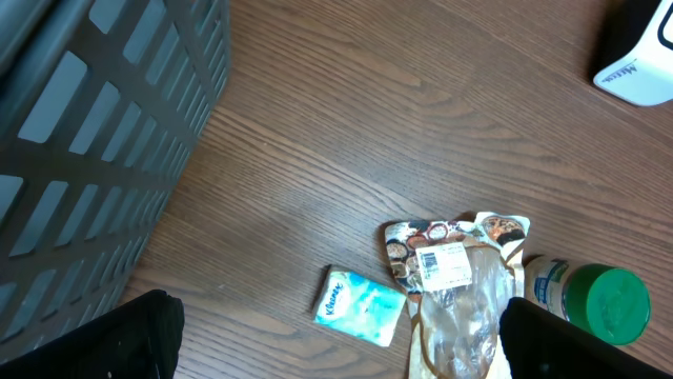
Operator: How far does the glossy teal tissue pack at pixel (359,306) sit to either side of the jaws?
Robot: 0.8 in right
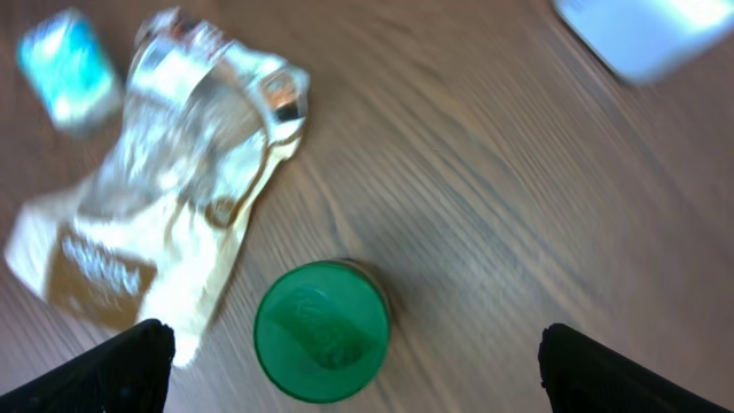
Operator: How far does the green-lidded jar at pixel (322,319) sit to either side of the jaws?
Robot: 0.8 in left
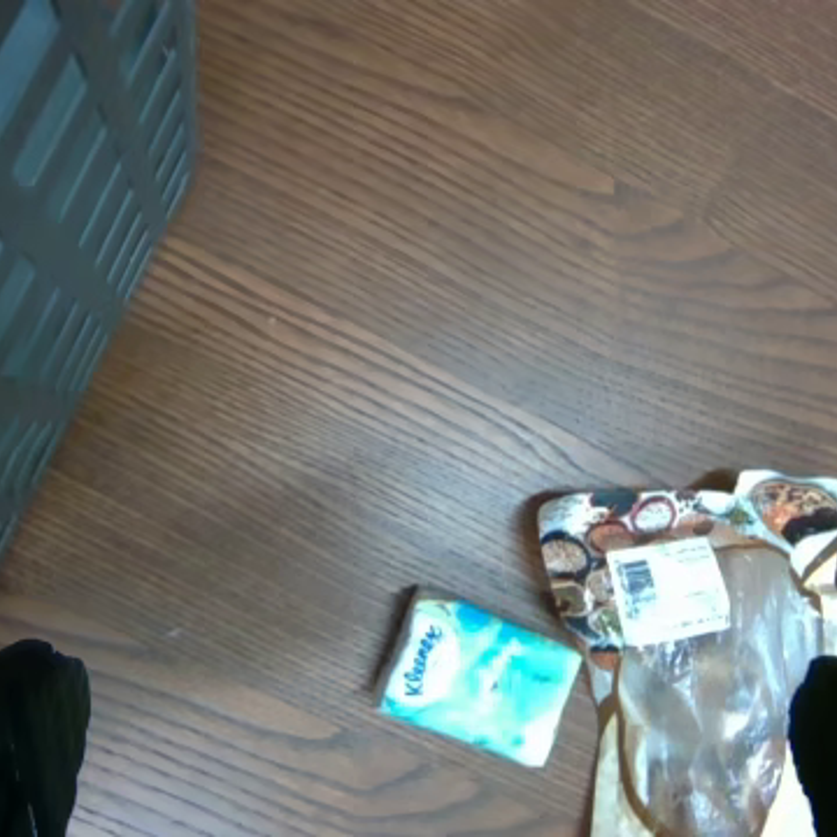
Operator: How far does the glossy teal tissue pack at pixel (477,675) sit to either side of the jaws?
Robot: 0.8 in right
